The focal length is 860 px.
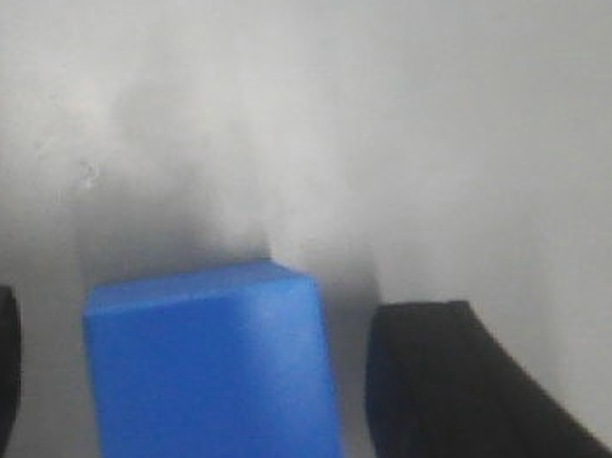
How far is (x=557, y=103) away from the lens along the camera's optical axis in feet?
0.53

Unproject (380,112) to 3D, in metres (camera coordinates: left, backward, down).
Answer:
(-0.014, -0.158, -0.021)

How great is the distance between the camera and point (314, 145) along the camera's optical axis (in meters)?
0.16

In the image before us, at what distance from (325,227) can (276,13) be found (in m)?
0.04

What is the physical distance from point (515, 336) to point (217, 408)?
60 millimetres

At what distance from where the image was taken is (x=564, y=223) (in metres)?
0.16

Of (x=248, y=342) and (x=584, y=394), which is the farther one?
(x=584, y=394)

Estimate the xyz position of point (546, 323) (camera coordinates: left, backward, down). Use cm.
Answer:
(-4.1, -16.1, 1.6)

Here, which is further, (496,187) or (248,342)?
(496,187)

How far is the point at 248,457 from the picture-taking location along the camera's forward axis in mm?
126

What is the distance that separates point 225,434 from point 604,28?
99 millimetres

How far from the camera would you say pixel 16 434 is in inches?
5.91

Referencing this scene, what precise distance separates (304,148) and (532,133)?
41 millimetres

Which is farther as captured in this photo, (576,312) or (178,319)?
(576,312)

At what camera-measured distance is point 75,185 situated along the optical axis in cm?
15.3

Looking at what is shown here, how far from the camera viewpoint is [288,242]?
0.16 metres

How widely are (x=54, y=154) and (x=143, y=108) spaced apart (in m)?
0.02

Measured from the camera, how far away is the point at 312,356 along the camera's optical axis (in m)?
0.13

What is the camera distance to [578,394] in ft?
0.54

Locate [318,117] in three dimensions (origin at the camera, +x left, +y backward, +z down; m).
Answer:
(-0.002, -0.157, -0.020)

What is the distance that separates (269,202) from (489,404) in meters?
0.07
